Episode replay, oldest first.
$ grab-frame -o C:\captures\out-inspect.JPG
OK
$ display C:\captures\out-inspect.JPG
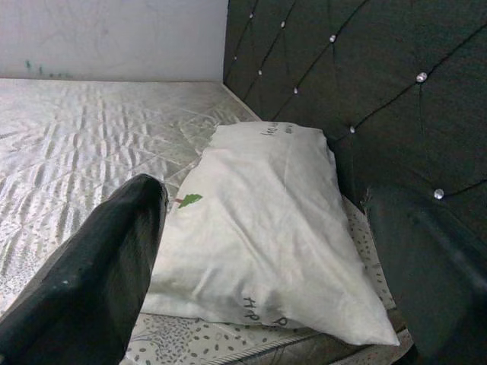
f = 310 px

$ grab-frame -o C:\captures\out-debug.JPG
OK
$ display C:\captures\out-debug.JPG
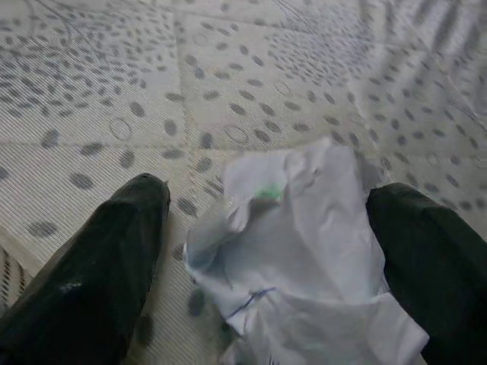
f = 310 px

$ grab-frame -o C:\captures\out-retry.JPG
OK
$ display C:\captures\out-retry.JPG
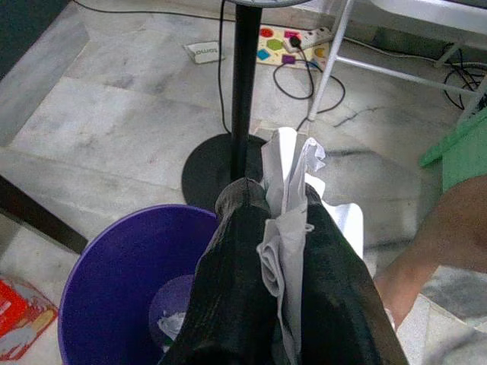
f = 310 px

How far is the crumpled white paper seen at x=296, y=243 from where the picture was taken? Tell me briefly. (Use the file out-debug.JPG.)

8.0 cm or so.

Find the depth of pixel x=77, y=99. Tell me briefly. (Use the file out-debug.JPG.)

I'd estimate 12.5 cm.

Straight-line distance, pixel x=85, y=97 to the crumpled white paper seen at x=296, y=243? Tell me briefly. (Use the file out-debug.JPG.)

I'd say 10.5 cm.

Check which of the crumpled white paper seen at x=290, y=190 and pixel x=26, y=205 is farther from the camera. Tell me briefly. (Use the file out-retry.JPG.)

Pixel x=26, y=205 is deeper.

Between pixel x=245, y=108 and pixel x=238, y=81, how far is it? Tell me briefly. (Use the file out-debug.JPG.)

Just about 1.8 cm.

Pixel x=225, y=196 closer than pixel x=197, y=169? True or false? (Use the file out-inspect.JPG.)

true

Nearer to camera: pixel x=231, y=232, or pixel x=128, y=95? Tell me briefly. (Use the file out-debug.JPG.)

Pixel x=231, y=232 is closer to the camera.

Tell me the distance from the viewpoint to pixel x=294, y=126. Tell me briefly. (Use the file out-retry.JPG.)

The depth is 91.2 cm.

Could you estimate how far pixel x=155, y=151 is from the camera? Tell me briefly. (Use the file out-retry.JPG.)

It's about 85.7 cm away.

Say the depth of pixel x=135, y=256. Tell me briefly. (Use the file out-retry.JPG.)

52.2 cm, roughly.

